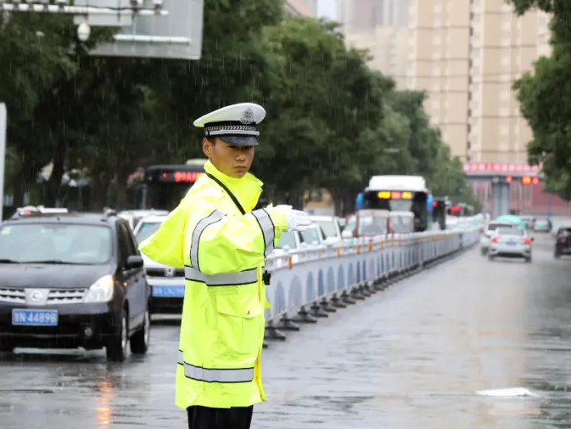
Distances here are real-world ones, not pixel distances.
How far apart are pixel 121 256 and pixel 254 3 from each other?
127 feet

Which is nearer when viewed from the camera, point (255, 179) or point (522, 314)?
point (255, 179)

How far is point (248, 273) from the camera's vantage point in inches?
261

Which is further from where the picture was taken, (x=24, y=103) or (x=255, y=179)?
(x=24, y=103)

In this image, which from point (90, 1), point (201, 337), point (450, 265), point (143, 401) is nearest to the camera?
point (201, 337)

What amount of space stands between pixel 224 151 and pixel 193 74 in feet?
152

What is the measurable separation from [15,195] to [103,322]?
3222cm

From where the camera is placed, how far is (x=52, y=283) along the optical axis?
736 inches

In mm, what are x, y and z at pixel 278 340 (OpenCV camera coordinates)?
(-86, 1597, 23357)

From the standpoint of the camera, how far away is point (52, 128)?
4851 centimetres

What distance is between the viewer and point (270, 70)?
189ft

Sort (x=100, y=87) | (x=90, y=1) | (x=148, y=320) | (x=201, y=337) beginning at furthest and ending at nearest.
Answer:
(x=100, y=87) → (x=90, y=1) → (x=148, y=320) → (x=201, y=337)

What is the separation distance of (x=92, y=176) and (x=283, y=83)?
928cm

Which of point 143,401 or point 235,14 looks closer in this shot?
point 143,401

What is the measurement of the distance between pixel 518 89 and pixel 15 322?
5951 centimetres

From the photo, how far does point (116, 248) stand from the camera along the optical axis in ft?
63.9

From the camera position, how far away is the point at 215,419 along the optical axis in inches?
264

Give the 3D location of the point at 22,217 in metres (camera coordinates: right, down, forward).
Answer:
(-2.88, 0.04, 20.10)

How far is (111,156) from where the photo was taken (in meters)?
64.5

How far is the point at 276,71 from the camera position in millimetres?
59730

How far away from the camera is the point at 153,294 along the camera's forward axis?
88.0ft

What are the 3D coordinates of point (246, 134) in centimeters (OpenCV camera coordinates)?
(-14, -29, 670)

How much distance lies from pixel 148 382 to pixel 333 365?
3.16 m
